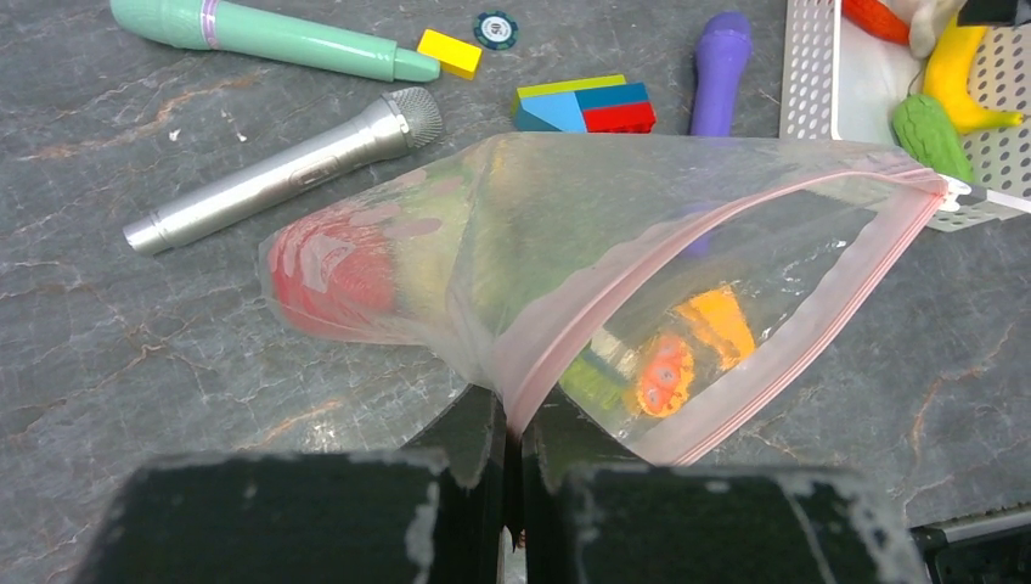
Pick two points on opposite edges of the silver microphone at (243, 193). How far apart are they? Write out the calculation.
Real size ≈ 23.0 cm
Edges: (132, 245), (435, 105)
Size in the image = √((435 - 132)² + (245 - 105)²) = 334 px
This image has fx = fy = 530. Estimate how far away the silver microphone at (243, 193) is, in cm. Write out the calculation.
Distance = focal length × real size / size in the image = 530 × 23.0 / 334 = 36.5 cm
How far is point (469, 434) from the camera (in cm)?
8.6
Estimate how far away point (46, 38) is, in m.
0.394
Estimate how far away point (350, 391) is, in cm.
37.6
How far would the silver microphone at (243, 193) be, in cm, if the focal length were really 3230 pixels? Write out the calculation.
Distance = focal length × real size / size in the image = 3230 × 23.0 / 334 = 222.4 cm
